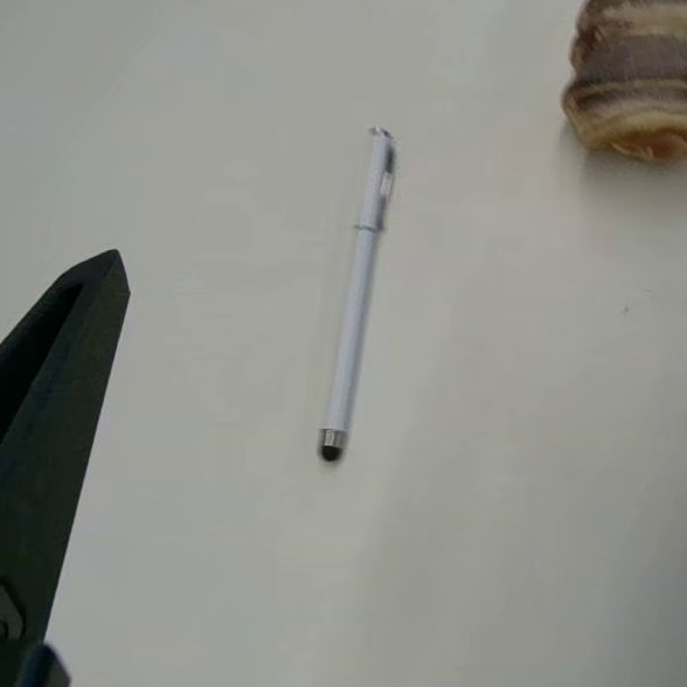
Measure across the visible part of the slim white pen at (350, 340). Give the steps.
Physical size ≈ 14.0 cm
Edges: (331, 461), (385, 131)
Size in the image = √((385 − 331)² + (461 − 131)²) = 334 px
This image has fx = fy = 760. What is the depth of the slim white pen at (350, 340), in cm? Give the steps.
Distance from the camera = focal length × physical size / size in the image = 760 × 14.0 / 334 = 31.9 cm
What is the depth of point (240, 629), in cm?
26.3
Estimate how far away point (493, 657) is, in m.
0.24
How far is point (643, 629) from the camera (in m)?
0.24
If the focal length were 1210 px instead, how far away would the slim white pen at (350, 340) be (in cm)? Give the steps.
Distance from the camera = focal length × physical size / size in the image = 1210 × 14.0 / 334 = 50.7 cm
